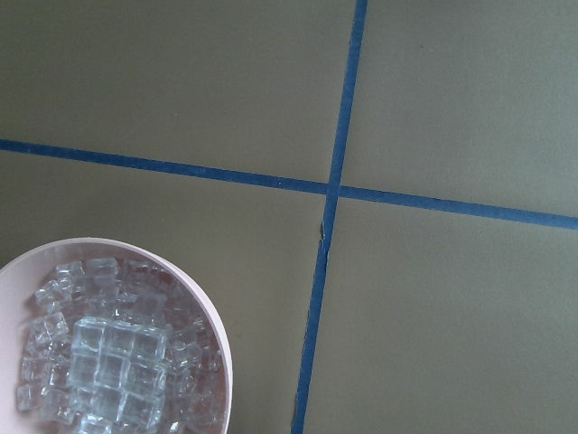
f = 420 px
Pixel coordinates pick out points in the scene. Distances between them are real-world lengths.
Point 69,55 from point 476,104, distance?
About 37.7 cm, straight-line.
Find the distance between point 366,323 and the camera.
36.1 cm, roughly.
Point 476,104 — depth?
I'd estimate 35.9 cm.
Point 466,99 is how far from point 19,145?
About 41.4 cm apart.
